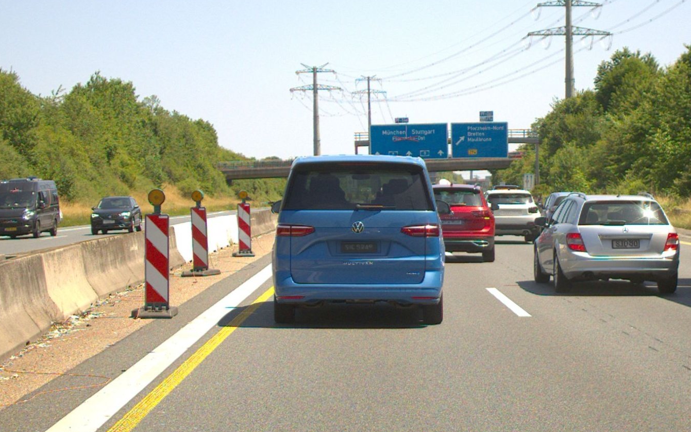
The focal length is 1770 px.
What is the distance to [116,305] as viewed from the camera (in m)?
22.9

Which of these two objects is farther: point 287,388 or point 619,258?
point 619,258

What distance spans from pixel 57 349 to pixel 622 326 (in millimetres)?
6402

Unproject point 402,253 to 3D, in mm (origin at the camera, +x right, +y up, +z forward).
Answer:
(602, -397, 18819)

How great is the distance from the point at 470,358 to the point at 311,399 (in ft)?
10.6

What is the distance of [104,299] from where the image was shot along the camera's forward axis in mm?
22663

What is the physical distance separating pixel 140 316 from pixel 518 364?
6898mm

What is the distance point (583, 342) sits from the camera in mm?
17309

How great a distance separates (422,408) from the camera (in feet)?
39.9

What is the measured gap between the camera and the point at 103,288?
23.3 meters

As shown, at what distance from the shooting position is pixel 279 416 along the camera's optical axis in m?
11.7

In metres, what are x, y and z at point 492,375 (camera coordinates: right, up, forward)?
(1.21, -1.29, 14.44)

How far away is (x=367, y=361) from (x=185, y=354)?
67.4 inches

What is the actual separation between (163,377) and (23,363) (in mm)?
1822

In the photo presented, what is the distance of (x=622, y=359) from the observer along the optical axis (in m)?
15.6

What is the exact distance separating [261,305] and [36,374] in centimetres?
830

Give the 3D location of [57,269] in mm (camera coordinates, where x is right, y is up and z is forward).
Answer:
(-3188, -595, 19678)

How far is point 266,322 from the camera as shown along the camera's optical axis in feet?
66.5

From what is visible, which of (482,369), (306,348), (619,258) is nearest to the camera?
(482,369)

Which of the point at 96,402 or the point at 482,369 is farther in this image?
the point at 482,369

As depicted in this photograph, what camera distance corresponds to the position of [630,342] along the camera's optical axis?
1728 centimetres

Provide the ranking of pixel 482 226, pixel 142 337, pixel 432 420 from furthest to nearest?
pixel 482 226, pixel 142 337, pixel 432 420

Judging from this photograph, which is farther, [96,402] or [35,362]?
[35,362]
